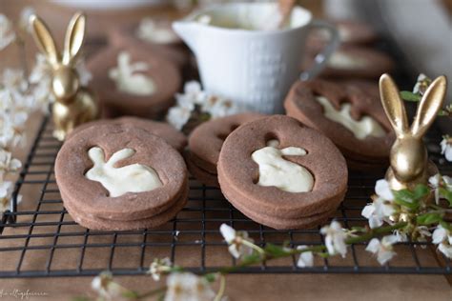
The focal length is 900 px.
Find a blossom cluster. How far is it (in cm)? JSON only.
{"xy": [198, 106], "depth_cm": 56.5}
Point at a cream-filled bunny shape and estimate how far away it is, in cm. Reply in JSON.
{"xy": [121, 174], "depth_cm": 44.0}
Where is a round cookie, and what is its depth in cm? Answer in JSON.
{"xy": [110, 147], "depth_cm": 45.9}
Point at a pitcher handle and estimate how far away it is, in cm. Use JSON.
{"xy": [324, 51], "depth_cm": 56.3}
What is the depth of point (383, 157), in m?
0.474
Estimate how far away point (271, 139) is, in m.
0.465
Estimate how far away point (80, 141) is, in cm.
46.0
